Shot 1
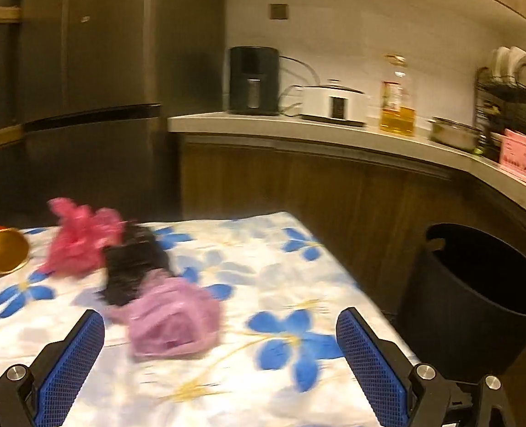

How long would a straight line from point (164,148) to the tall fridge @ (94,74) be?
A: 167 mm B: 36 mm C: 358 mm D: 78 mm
C: 358 mm

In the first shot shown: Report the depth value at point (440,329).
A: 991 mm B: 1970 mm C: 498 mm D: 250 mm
D: 250 mm

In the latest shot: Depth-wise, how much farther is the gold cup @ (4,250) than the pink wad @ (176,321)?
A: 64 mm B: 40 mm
A: 64 mm

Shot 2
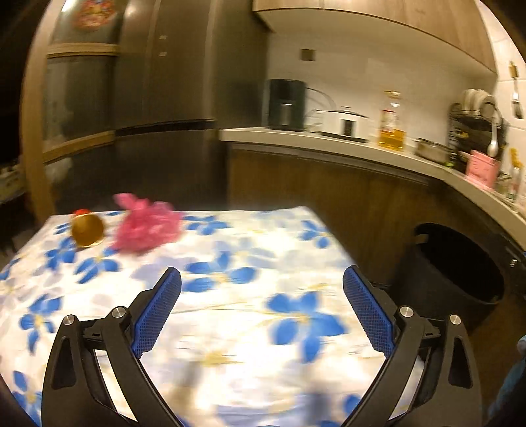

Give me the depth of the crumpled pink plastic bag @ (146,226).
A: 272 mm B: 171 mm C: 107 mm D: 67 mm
A: 272 mm

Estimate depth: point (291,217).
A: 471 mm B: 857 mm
A: 471 mm

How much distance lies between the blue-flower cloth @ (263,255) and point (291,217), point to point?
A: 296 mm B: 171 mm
B: 171 mm

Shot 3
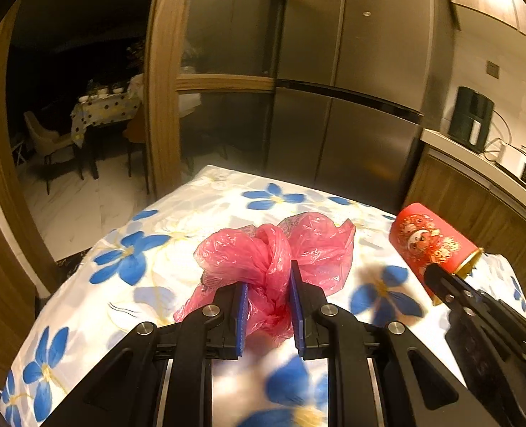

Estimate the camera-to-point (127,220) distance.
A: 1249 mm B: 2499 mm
A: 1249 mm

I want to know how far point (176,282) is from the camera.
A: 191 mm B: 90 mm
A: 191 mm

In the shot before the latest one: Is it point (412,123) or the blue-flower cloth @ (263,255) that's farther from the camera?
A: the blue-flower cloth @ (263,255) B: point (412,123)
B: point (412,123)

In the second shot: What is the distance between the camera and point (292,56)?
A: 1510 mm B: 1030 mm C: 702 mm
B: 1030 mm

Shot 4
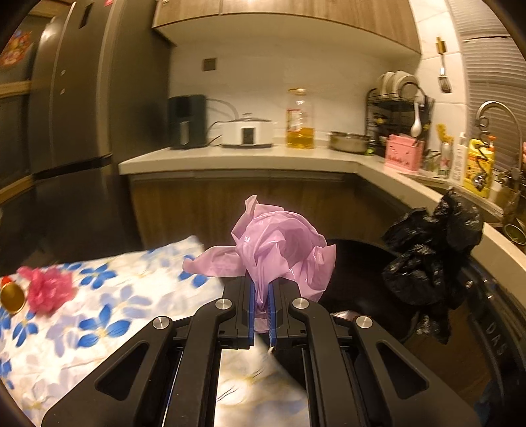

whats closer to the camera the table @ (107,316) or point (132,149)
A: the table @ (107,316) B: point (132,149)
A: the table @ (107,316)

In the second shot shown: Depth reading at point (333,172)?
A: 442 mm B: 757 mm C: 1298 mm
B: 757 mm

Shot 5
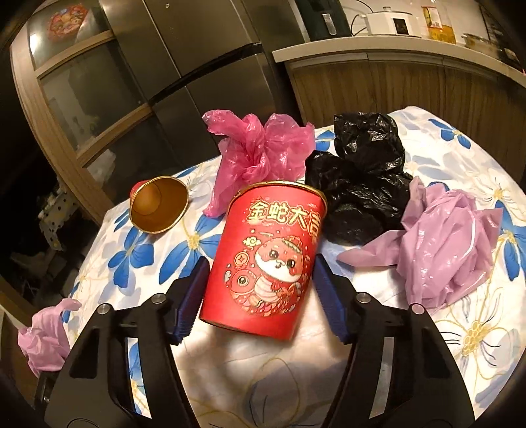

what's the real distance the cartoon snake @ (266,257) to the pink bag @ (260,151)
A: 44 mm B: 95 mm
B: 95 mm

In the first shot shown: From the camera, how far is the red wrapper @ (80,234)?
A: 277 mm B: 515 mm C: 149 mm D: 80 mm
A: 277 mm

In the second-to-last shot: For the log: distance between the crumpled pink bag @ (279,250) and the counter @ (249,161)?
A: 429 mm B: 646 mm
B: 646 mm

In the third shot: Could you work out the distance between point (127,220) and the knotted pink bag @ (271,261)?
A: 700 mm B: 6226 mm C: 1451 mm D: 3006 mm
C: 1451 mm

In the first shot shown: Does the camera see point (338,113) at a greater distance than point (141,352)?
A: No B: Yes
B: Yes

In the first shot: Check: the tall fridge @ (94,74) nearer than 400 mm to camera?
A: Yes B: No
B: No

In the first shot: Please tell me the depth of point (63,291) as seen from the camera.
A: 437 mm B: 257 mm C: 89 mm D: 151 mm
B: 257 mm

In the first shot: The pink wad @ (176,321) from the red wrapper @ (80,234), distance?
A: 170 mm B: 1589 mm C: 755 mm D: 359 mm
A: 170 mm

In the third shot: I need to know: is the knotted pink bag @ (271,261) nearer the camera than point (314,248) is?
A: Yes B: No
A: Yes

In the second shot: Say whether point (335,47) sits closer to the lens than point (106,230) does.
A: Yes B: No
B: No

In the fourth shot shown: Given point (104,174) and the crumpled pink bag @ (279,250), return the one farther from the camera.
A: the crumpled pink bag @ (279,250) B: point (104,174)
B: point (104,174)

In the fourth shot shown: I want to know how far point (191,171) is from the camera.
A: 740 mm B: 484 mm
A: 740 mm

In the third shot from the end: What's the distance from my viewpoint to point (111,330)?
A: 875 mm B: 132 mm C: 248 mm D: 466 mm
B: 132 mm

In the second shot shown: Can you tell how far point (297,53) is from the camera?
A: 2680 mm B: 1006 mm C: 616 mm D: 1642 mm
B: 1006 mm

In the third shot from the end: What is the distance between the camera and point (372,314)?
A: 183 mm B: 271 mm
A: 183 mm

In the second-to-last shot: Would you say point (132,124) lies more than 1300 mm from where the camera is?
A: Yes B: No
B: No

